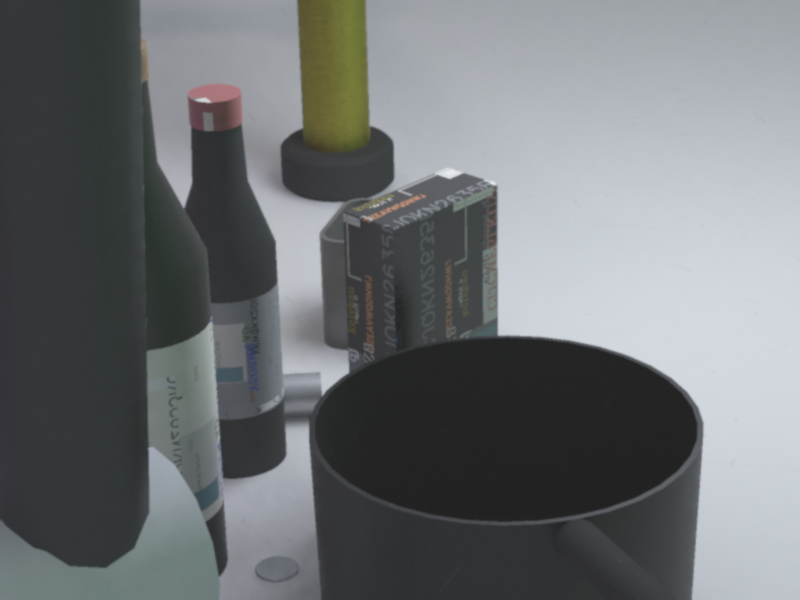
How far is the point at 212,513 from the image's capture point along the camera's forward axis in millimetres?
1176

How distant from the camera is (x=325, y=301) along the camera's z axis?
1.435 meters

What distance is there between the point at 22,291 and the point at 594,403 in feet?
1.348

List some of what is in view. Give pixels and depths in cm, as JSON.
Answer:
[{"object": "bottle", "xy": [237, 286], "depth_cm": 124.0}]

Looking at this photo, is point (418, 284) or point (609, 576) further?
point (418, 284)

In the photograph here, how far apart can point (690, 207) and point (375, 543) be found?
26.16 inches

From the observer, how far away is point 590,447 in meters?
1.206

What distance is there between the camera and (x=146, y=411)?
94.5 cm

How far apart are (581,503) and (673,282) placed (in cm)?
34.0

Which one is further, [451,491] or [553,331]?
[553,331]

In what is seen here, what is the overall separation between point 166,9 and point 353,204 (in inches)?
27.93

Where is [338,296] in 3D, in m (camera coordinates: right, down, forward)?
(-0.040, -0.002, 1.427)

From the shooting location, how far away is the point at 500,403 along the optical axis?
121.1 cm

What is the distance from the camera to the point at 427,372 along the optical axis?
3.919 feet

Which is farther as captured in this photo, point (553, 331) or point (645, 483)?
point (553, 331)

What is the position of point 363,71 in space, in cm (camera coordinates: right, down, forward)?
(-2.8, -17.3, 165.6)

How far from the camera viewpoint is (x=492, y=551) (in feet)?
3.362

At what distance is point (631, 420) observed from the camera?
118.0 cm
